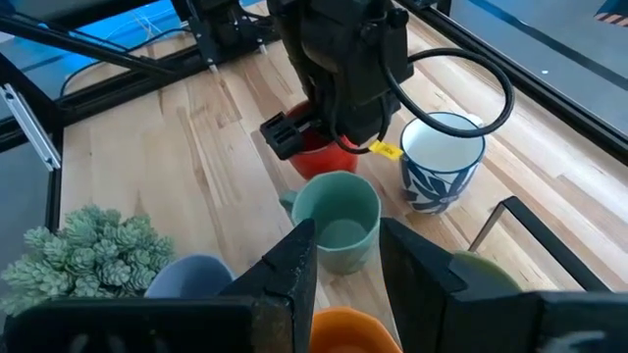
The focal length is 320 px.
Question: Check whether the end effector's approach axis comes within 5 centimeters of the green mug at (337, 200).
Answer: No

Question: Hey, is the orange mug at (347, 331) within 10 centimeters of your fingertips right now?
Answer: No

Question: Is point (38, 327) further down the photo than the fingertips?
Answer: Yes

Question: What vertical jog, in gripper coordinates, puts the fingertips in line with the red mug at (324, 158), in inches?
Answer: Down by 2 inches

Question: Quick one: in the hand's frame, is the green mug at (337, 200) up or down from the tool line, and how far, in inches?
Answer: Down by 4 inches

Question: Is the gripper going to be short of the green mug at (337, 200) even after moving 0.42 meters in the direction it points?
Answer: No

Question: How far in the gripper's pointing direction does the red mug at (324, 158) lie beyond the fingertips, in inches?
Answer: Approximately 10 inches

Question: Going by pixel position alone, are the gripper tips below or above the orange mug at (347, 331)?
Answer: Above

